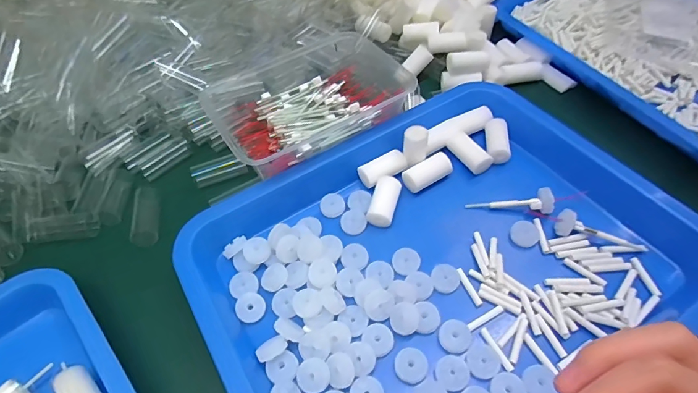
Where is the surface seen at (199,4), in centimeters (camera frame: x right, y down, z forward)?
(-18.4, -23.6, 51.3)

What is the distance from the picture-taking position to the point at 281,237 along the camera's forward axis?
31.7 cm

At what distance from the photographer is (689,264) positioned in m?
0.29

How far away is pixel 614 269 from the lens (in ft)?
1.00

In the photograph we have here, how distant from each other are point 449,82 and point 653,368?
0.34 meters

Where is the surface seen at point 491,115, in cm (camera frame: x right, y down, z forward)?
(13.4, -7.6, 39.2)

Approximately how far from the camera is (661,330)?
6.22 inches

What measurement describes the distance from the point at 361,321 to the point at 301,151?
0.473 feet

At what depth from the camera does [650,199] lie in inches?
12.20

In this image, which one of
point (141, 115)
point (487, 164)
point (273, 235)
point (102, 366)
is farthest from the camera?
point (141, 115)

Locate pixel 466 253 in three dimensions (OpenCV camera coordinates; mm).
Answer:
(90, 44, 320)

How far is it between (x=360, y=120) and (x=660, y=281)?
25.7 cm

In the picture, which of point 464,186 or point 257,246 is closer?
point 257,246

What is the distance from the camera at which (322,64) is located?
0.45 metres

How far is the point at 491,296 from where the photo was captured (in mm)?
295

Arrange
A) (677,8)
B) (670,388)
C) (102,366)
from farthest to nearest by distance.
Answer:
(677,8)
(102,366)
(670,388)

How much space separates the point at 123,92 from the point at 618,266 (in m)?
0.46

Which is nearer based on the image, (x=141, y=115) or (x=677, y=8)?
(x=141, y=115)

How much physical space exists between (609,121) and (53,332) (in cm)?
52.0

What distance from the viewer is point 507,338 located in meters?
0.28

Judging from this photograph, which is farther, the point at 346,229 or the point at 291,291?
the point at 346,229

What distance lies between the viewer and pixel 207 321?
272mm

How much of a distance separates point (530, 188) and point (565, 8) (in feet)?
0.90
